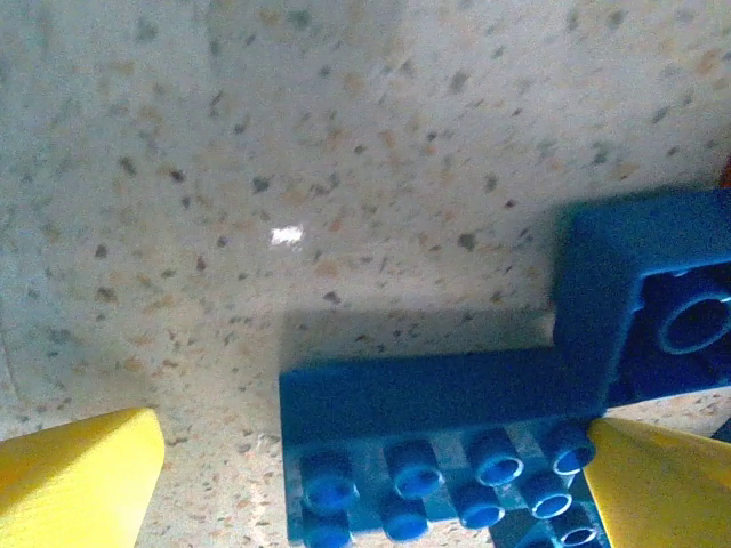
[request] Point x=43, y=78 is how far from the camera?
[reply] about 6.0 cm
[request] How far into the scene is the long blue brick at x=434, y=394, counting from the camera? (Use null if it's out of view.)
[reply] about 8.9 cm
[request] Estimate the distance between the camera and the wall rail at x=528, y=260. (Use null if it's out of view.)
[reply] null
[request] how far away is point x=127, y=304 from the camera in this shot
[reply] about 8.2 cm
